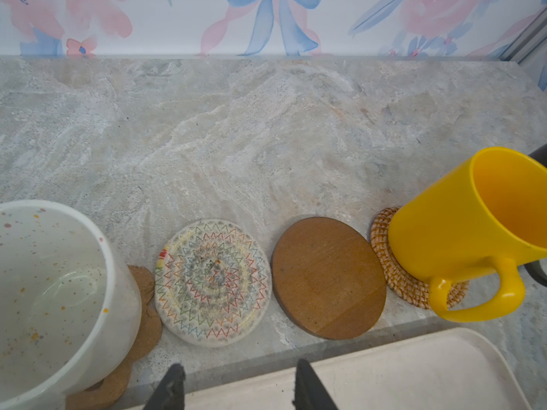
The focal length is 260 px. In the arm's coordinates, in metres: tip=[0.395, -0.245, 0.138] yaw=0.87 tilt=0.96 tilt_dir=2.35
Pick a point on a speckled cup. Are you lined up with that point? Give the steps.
Speckled cup: at (3, 303)
Spot straight below the gripper: (213, 378)
Gap right in the image ≈ -0.141 m
Gap up in the image ≈ 0.041 m
Image right, in the arm's axes = (cos(yaw), sin(yaw)) = (cos(0.87), sin(0.87)) = (0.645, 0.764)
Image up, in the arm's axes = (-sin(yaw), cos(yaw)) = (-0.764, 0.645)
Move = gap right × image right + gap up × image up = -0.141 × (0.645, 0.764) + 0.041 × (-0.764, 0.645) = (-0.122, -0.081) m
Target = tip + move = (0.395, -0.245) + (-0.122, -0.081) = (0.273, -0.326) m
Length of the move = √((-0.122)² + (-0.081)²) = 0.146 m
Lined up (within 0.02 m)? 0.146 ≥ 0.02, so no
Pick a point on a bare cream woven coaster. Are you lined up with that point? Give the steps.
Bare cream woven coaster: at (213, 282)
Spot straight below the gripper: (213, 378)
Gap right in the image ≈ -0.003 m
Gap up in the image ≈ 0.068 m
Image right, in the arm's axes = (cos(yaw), sin(yaw)) = (cos(0.87), sin(0.87)) = (0.645, 0.764)
Image up, in the arm's axes = (-sin(yaw), cos(yaw)) = (-0.764, 0.645)
Move = gap right × image right + gap up × image up = -0.003 × (0.645, 0.764) + 0.068 × (-0.764, 0.645) = (-0.054, 0.042) m
Target = tip + move = (0.395, -0.245) + (-0.054, 0.042) = (0.341, -0.203) m
Length of the move = √((-0.054)² + 0.042²) = 0.068 m
Lined up (within 0.02 m)? 0.068 ≥ 0.02, so no
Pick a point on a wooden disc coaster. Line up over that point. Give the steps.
Wooden disc coaster: at (327, 276)
Spot straight below the gripper: (213, 378)
Gap right in the image ≈ 0.101 m
Gap up in the image ≈ 0.075 m
Image right, in the arm's axes = (cos(yaw), sin(yaw)) = (cos(0.87), sin(0.87)) = (0.645, 0.764)
Image up, in the arm's axes = (-sin(yaw), cos(yaw)) = (-0.764, 0.645)
Move = gap right × image right + gap up × image up = 0.101 × (0.645, 0.764) + 0.075 × (-0.764, 0.645) = (0.008, 0.126) m
Target = tip + move = (0.395, -0.245) + (0.008, 0.126) = (0.403, -0.119) m
Length of the move = √(0.008² + 0.126²) = 0.126 m
Lined up already (within 0.02 m)? 0.126 ≥ 0.02, so no
